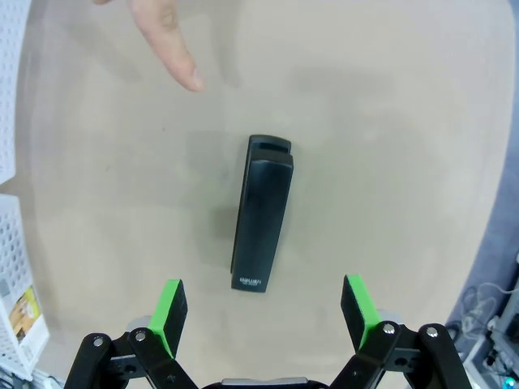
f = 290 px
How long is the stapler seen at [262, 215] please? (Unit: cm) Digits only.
12.0
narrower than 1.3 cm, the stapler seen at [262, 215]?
No.
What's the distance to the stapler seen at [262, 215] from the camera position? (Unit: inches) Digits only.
7.4
